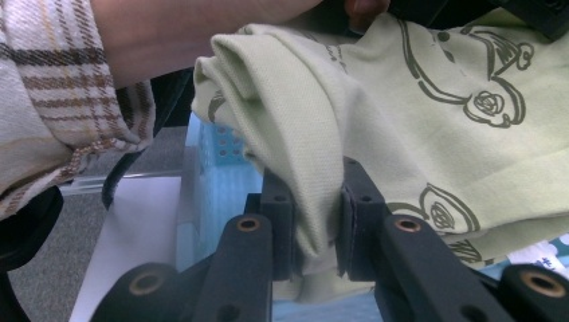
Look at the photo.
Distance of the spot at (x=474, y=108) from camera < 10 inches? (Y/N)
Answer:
Y.
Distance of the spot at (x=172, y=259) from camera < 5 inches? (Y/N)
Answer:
N.
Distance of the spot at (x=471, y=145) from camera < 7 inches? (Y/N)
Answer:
Y.
